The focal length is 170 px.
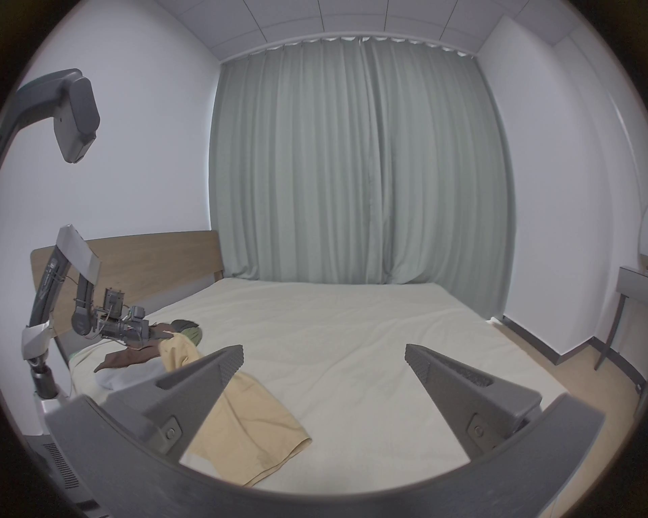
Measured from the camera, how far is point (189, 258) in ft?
3.893

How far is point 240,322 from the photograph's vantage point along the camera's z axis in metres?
0.811

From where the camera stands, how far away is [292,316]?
0.899m

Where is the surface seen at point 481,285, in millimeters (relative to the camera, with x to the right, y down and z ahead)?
(1418, 233, 1224)

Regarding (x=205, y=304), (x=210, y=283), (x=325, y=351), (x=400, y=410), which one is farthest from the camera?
(x=210, y=283)

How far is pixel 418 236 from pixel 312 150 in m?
1.103

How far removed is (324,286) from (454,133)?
1.720 metres

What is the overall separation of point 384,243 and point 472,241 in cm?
77.6

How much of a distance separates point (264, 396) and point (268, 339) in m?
0.344

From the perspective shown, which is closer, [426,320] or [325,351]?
[325,351]

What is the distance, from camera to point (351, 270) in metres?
1.479

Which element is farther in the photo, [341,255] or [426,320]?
[341,255]

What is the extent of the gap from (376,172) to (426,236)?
634 millimetres

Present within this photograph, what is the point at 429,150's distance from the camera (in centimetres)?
112.5

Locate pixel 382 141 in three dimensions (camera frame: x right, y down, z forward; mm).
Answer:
(462, -926, 1170)

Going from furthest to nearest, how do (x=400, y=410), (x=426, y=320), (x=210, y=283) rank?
(x=210, y=283) → (x=426, y=320) → (x=400, y=410)

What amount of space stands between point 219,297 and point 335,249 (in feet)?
3.168

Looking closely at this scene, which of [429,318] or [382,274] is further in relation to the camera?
[382,274]

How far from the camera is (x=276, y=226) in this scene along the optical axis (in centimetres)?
146.3

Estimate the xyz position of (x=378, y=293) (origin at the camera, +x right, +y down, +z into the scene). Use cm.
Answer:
(38.7, 24.4, 119.8)

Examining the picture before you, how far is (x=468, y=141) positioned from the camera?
1040 millimetres

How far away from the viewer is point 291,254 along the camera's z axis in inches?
59.55

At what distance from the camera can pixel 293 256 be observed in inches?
59.73
